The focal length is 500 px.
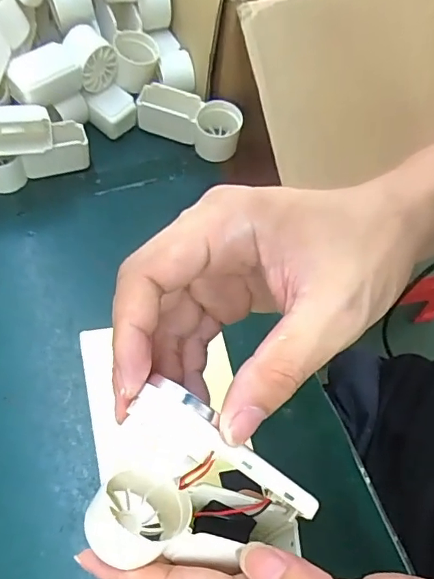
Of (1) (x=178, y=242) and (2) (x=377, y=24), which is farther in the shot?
(2) (x=377, y=24)

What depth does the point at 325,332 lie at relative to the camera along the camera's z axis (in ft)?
0.613

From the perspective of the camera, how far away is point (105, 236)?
427 mm

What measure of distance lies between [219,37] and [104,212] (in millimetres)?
161

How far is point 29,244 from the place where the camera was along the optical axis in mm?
407

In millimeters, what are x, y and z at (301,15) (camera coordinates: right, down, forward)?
(56, -189, 410)

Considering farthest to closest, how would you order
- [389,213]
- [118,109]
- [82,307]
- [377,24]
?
[118,109], [377,24], [82,307], [389,213]

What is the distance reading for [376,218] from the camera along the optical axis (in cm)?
21.1

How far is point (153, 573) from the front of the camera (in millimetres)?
190

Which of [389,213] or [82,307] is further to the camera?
[82,307]

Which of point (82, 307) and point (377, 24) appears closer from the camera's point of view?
point (82, 307)

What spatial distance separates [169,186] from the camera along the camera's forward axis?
0.456 meters

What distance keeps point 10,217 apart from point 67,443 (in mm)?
208

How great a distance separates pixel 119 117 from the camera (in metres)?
0.466

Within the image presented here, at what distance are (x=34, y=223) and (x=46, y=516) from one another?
0.240 meters

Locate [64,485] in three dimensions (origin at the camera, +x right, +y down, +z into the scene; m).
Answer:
(-0.102, 0.131, 0.303)

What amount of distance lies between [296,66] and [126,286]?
286 mm

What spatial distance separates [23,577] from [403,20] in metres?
0.474

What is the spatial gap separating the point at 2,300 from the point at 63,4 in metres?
0.241

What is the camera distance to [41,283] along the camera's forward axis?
0.391 metres

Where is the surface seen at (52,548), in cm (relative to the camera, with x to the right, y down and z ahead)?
(-10.5, 16.5, 28.2)

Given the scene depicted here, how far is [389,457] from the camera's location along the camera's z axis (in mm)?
414

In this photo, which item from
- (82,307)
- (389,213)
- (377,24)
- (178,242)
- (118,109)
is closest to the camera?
(178,242)
